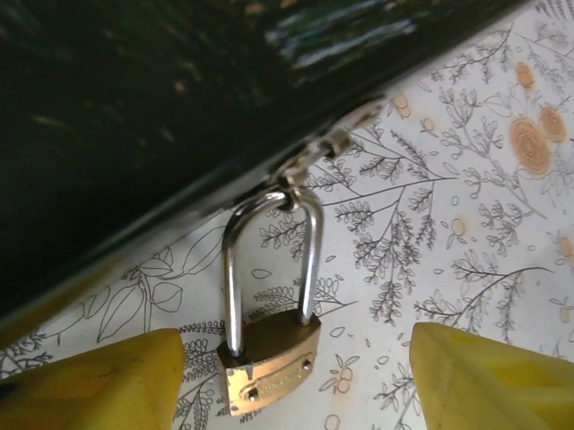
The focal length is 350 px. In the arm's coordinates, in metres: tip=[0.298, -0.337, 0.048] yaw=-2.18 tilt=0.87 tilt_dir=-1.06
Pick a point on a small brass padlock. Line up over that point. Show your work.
Small brass padlock: pixel (269, 363)
Where the gripper would land: (293, 342)
Offset right in the image ≈ -0.007 m
Offset up in the image ≈ -0.005 m
Image right, in the arm's axes = (cos(yaw), sin(yaw)) = (cos(-2.18), sin(-2.18)) = (-0.572, -0.820)
Image up, in the arm's axes = (-sin(yaw), cos(yaw)) = (0.820, -0.572)
Move = offset right * image right + offset up * image up = -0.007 * (-0.572, -0.820) + (-0.005) * (0.820, -0.572) = (0.000, 0.009) m
Goal = tip + move = (0.298, -0.337) + (0.000, 0.009) = (0.298, -0.328) m
Length of the move = sqrt(0.000^2 + 0.009^2) = 0.009 m
Lined up before the move (within 0.02 m)? 0.009 < 0.02, so yes
